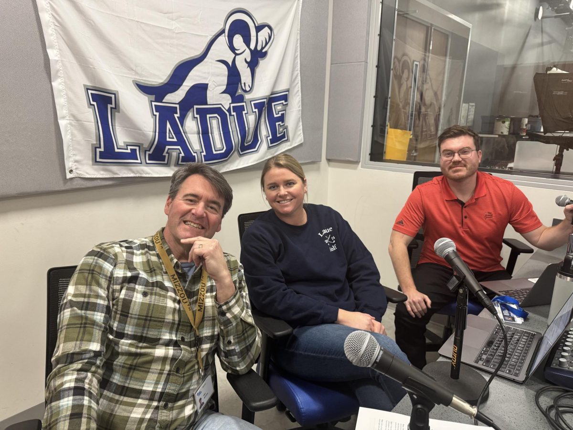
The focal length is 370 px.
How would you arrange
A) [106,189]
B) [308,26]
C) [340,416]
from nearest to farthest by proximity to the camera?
[340,416] < [106,189] < [308,26]

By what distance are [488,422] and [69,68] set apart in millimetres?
2012

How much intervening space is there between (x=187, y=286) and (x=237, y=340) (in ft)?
0.80

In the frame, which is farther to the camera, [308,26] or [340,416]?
[308,26]

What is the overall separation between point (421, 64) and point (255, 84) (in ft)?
4.55

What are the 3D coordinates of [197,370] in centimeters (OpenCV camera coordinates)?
(-28, 50, 120)

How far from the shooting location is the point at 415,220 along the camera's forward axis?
7.04 ft

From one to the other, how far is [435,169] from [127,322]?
8.12 feet

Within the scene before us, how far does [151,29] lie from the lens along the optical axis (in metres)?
1.98

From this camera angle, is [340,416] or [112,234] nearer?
[340,416]

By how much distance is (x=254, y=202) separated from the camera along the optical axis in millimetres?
2812

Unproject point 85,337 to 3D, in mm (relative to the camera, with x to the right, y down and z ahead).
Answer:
(-553, 336, 1031)

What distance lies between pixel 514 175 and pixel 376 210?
103cm

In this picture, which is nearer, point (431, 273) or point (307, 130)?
point (431, 273)

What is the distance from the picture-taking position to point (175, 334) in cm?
117

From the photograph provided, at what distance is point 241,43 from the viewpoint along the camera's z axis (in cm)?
244

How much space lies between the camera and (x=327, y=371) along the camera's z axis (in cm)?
133

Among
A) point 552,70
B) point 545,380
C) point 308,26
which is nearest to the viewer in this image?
point 545,380

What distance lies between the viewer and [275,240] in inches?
63.7

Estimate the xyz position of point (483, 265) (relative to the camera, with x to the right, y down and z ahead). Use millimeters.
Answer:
(1112, 284, 2113)

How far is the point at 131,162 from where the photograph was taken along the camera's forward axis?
79.6 inches

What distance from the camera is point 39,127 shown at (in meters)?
1.69

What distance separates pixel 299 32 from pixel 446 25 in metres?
1.12
